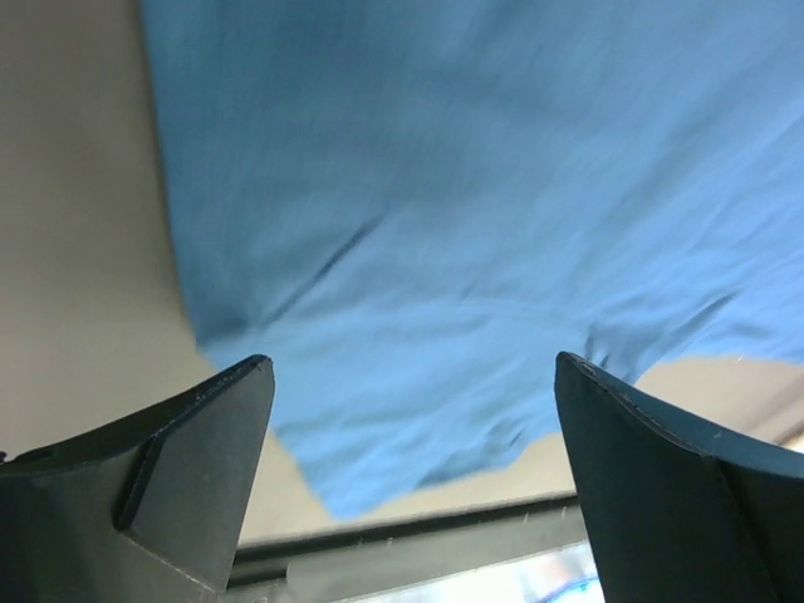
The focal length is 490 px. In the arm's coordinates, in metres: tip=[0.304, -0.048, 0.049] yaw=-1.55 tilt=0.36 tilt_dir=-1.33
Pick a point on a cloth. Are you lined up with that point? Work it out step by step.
Cloth: at (434, 195)
Going straight down, the gripper lands at: (377, 291)
Gap right in the image ≈ 0.020 m
Gap up in the image ≈ 0.036 m
Image right, in the arm's axes = (cos(yaw), sin(yaw)) = (cos(-1.55), sin(-1.55)) = (0.021, -1.000)
Image up, in the arm's axes = (-sin(yaw), cos(yaw)) = (1.000, 0.021)
Move = gap right * image right + gap up * image up = 0.020 * (0.021, -1.000) + 0.036 * (1.000, 0.021) = (0.036, -0.019) m
New position = tip + move = (0.304, -0.048) + (0.036, -0.019) = (0.340, -0.067) m
Length of the move = sqrt(0.036^2 + (-0.019)^2) = 0.041 m
Lined up (within 0.02 m)? 0.041 >= 0.02, so no
